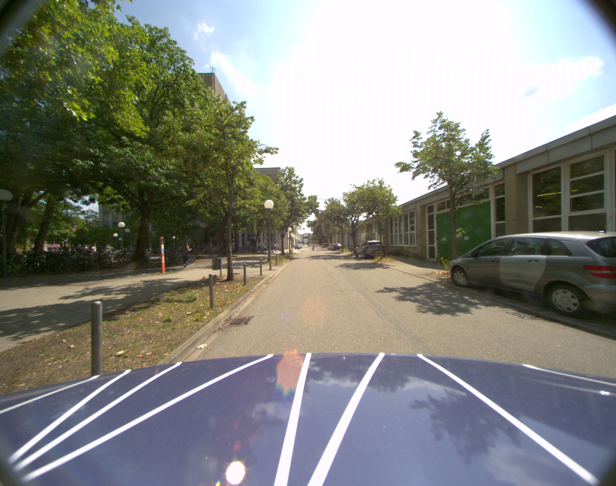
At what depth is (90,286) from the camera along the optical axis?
817cm

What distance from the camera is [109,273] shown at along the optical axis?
1178cm

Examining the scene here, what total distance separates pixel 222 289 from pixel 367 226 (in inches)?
1069

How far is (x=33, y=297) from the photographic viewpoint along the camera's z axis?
642cm

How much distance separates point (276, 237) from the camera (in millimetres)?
60779

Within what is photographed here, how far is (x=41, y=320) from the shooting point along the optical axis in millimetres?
4589

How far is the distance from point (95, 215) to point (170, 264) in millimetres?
72564

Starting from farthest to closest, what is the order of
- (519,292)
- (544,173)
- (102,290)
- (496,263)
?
1. (544,173)
2. (102,290)
3. (496,263)
4. (519,292)

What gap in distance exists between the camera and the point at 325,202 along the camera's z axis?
1095 inches

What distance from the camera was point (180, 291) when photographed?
728 cm

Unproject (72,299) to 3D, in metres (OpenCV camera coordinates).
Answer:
(-6.81, 1.55, 6.24)

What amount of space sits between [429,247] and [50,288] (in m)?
20.5

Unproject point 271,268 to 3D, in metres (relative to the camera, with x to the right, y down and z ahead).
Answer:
(-2.24, 1.36, 12.90)

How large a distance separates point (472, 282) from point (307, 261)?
14647mm

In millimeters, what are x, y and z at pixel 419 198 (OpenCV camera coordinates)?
(8428, -3553, 16472)

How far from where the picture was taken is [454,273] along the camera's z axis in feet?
23.0

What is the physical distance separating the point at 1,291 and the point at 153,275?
174 inches

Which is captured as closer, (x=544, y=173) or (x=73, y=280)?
(x=544, y=173)

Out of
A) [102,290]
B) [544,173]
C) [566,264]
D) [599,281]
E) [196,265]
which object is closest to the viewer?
[599,281]

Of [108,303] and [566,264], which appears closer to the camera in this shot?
[566,264]

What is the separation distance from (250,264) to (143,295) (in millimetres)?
9730

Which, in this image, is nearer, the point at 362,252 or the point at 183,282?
the point at 183,282

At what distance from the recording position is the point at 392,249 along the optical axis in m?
23.0
